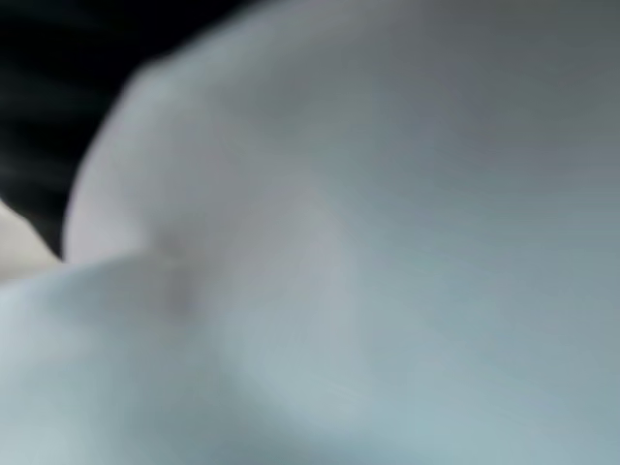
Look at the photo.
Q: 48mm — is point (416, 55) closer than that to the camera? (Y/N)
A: N
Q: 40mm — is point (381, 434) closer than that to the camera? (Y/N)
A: N
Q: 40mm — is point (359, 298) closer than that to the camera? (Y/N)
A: N
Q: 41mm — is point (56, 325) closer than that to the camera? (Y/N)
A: N
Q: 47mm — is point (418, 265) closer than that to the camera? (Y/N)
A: N
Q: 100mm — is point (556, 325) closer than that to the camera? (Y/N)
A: Y
